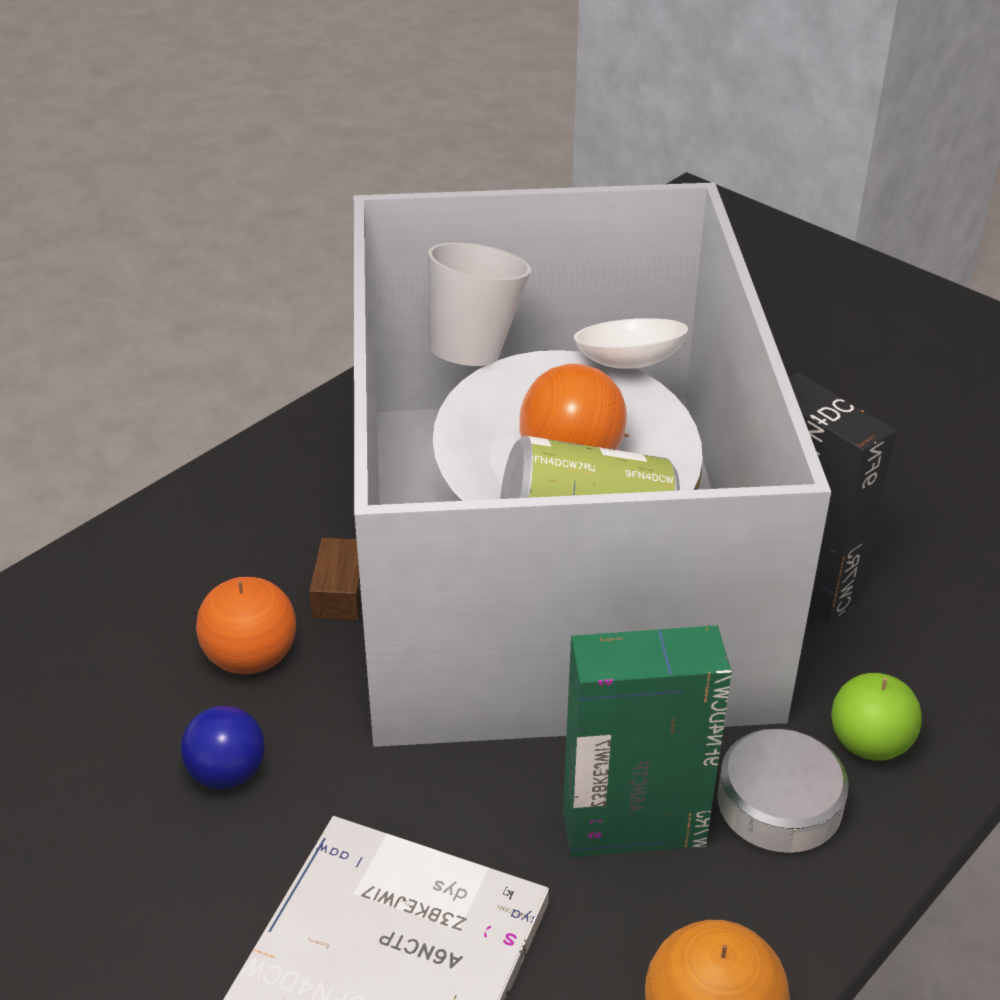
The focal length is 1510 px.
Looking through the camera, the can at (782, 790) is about 39.5 in away.
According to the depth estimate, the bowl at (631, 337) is 48.0 in from the camera.
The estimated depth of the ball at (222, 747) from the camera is 39.8 in.
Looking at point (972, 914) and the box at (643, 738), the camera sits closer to the box at (643, 738).
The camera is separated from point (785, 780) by 39.7 in.
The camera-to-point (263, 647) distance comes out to 43.0 in.
